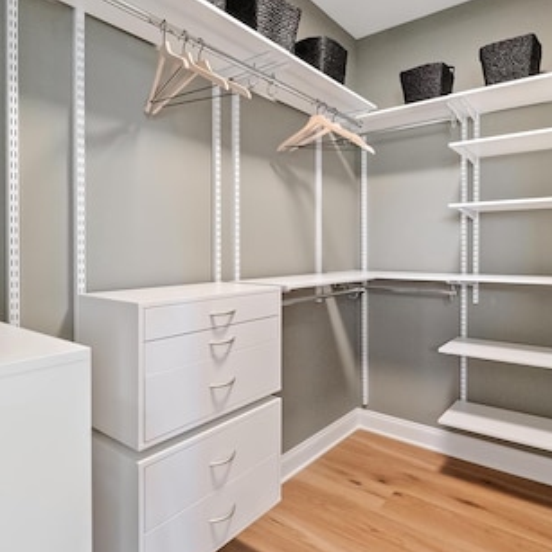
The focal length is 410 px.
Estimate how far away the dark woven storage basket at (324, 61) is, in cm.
205.7
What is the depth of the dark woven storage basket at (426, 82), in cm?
229.1
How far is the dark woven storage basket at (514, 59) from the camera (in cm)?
203.1
